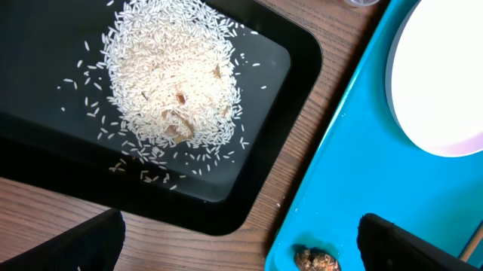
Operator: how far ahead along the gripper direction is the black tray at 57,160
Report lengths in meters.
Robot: 0.105 meters.
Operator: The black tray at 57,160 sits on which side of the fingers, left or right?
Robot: Left.
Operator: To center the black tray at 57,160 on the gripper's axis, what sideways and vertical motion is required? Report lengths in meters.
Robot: 0.157 meters left, then 0.038 meters down.
